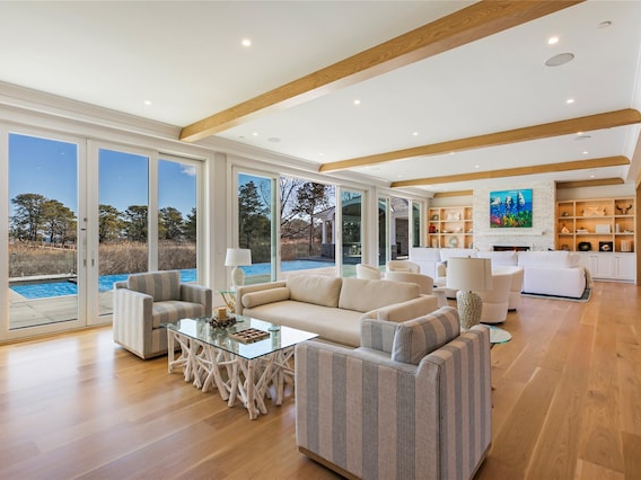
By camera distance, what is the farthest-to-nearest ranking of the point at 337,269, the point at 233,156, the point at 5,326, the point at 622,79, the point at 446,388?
1. the point at 337,269
2. the point at 233,156
3. the point at 5,326
4. the point at 622,79
5. the point at 446,388

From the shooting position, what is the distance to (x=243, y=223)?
642 centimetres

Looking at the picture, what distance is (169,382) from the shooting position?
9.89 feet

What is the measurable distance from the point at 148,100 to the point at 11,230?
223cm

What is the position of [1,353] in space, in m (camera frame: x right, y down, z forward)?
(-3.31, 1.18, 3.71)

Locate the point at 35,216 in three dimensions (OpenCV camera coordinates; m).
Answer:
(-3.50, -0.28, 4.37)

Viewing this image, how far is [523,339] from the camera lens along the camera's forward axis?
4164 millimetres

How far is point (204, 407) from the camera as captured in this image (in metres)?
2.59

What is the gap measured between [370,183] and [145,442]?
26.1 feet

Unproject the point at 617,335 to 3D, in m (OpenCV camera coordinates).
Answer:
(3.66, 1.17, 4.26)

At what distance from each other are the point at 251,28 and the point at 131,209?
3487mm

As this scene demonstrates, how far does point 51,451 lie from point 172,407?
0.70 metres

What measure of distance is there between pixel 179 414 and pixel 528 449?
7.41 feet

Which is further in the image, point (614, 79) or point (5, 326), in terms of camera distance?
point (5, 326)

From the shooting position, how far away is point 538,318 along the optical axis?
5181 millimetres

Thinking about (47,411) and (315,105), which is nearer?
(47,411)

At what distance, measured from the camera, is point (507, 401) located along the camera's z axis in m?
2.63

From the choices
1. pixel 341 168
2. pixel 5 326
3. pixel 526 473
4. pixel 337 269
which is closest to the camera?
pixel 526 473

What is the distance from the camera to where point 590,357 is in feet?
11.5

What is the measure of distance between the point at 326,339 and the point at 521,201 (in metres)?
9.26

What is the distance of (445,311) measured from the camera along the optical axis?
1.90 meters

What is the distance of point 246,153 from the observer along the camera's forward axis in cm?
609

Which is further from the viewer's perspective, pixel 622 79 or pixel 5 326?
pixel 5 326
